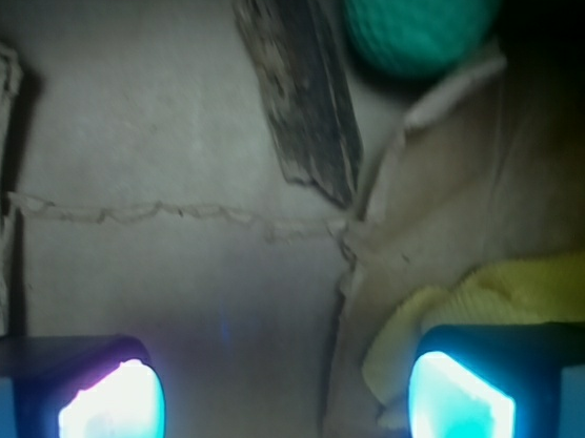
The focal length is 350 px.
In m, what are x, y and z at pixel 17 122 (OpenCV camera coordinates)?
(-0.084, -0.030, 0.098)

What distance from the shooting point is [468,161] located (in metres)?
0.127

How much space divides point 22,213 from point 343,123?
4.09 inches

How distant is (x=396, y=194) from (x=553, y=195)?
61 millimetres

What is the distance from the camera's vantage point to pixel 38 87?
0.099m

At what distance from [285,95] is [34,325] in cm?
11.0

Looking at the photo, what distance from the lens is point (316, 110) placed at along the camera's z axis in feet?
0.350

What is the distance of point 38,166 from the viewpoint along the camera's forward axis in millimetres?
101

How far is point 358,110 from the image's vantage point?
0.119 metres

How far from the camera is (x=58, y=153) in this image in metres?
0.103

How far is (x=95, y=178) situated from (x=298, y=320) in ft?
0.276

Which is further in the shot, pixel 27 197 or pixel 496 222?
pixel 496 222

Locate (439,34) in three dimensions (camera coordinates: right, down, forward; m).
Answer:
(0.039, -0.049, 0.093)

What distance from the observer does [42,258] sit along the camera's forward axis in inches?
4.06

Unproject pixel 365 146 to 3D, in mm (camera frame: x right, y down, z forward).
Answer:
(25, -25, 120)

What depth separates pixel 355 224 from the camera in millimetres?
123

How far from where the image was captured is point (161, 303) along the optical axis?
0.114 m

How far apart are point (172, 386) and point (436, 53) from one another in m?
0.135

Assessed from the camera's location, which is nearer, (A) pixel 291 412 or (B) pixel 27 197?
(B) pixel 27 197
